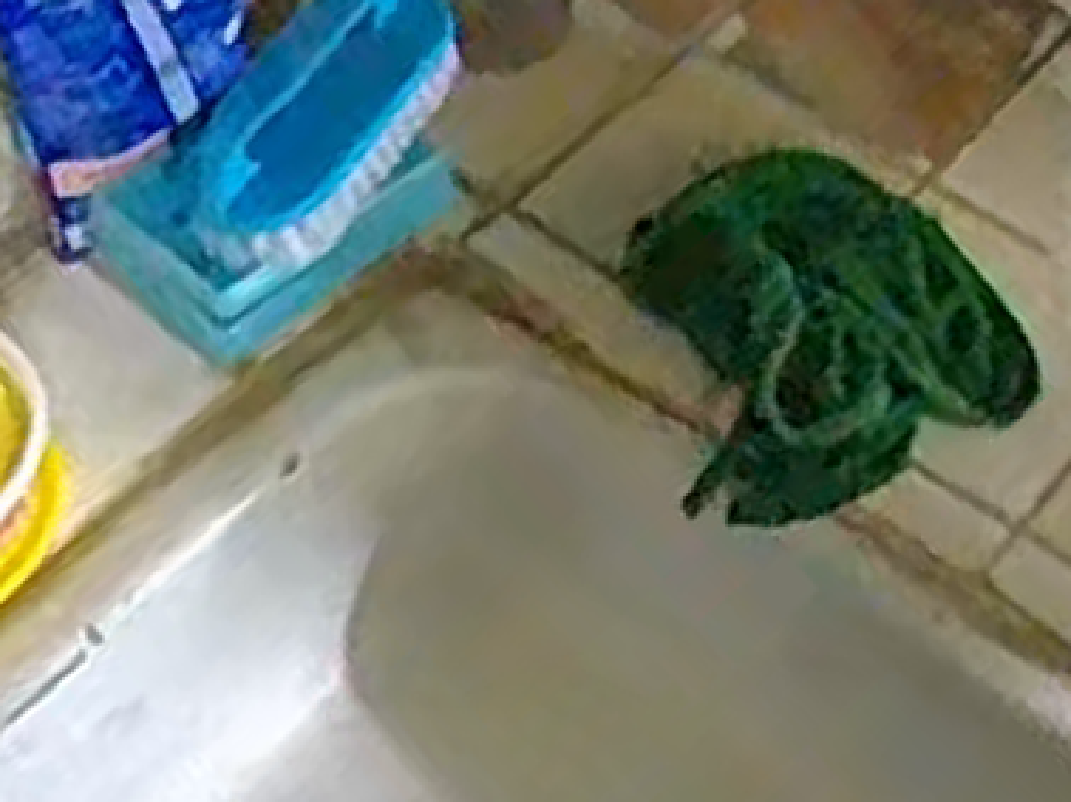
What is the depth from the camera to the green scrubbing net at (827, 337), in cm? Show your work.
Edges: (684, 503), (1028, 333)
Actual size across the line of sight ≈ 13.0 cm
Size in pixels = sqrt((1028 - 684)^2 + (503 - 333)^2) = 384 px
Focal length ≈ 2110 px
Distance = focal length * actual size / size in pixels = 2110 * 13.0 / 384 = 71.4 cm
